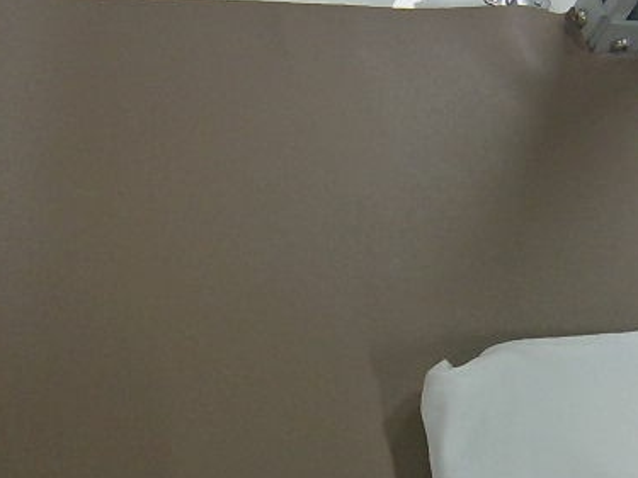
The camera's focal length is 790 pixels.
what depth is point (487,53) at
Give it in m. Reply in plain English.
Looking through the camera, point (487,53) is about 0.42 metres away.
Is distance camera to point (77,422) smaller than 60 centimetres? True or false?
true
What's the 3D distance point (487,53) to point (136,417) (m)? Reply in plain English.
In the real scene, point (487,53) and point (136,417) are separated by 0.26 metres, point to point.
